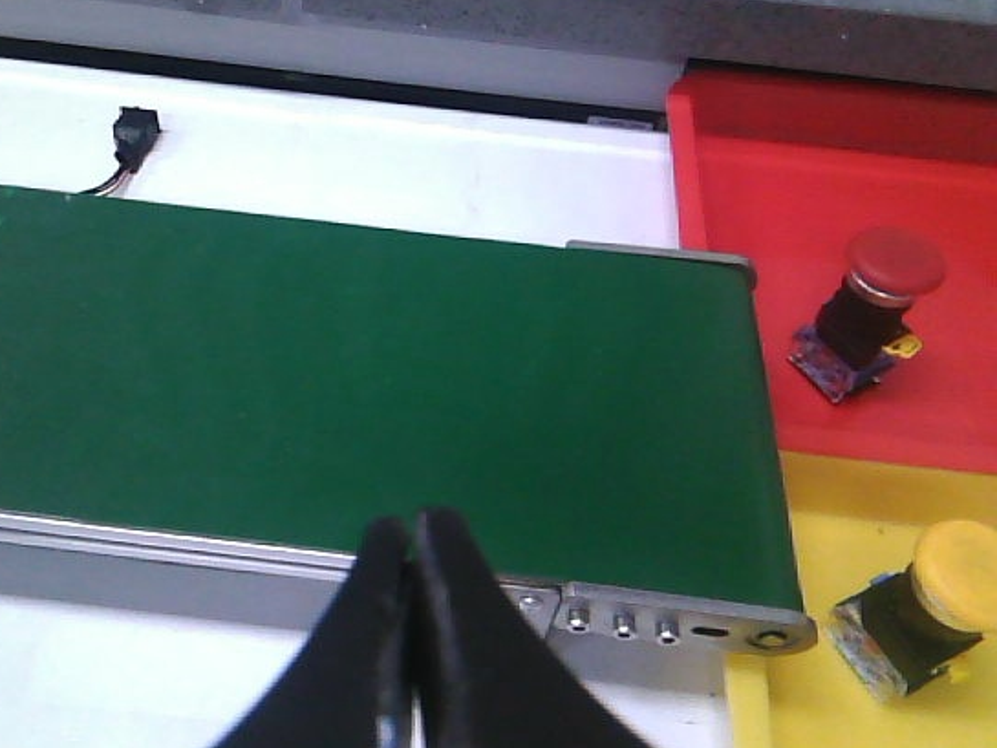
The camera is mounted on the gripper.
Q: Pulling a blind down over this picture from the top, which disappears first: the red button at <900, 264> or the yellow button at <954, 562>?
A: The red button
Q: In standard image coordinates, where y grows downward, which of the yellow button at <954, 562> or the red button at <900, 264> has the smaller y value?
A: The red button
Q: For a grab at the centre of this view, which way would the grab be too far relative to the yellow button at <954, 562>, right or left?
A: Left
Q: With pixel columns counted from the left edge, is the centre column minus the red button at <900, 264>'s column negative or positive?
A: Negative
